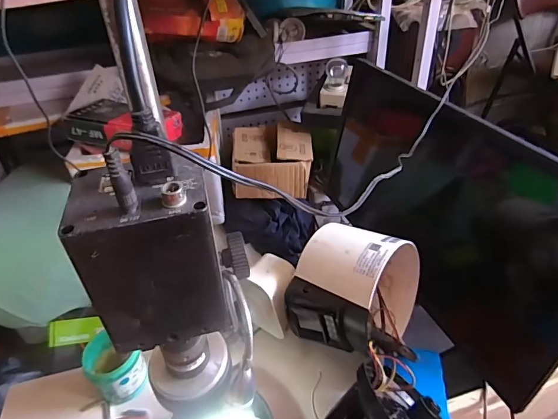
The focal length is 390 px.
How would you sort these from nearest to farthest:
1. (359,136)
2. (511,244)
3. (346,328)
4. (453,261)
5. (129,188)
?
(129,188)
(346,328)
(511,244)
(359,136)
(453,261)

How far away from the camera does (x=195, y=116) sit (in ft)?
3.390

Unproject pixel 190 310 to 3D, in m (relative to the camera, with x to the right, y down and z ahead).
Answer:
(-0.049, 0.053, 0.220)

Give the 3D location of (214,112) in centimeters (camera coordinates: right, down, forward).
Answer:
(-17.0, -26.0, 100.4)

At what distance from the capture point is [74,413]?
1.632 feet

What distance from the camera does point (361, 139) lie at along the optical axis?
3.602ft

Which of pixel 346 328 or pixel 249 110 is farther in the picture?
pixel 249 110

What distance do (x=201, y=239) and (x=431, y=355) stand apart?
1.425 feet

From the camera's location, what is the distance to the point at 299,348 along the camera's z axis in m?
0.537

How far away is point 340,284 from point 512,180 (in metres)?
1.350

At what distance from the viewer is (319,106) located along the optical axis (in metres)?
1.062

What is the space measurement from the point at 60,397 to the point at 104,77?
0.755m

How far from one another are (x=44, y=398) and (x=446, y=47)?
3.960ft

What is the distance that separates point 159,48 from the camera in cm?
99.0

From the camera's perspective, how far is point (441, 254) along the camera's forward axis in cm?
124.0

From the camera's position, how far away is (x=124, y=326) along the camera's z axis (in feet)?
0.696

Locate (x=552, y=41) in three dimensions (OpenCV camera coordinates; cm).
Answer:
(126.7, -78.9, 177.8)

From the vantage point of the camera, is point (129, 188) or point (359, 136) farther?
point (359, 136)

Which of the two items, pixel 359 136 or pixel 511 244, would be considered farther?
pixel 359 136

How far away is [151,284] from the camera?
0.192 metres

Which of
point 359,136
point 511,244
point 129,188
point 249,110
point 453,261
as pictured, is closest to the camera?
point 129,188

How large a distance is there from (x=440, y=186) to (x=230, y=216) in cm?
65.3

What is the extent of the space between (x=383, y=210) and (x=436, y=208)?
0.522ft
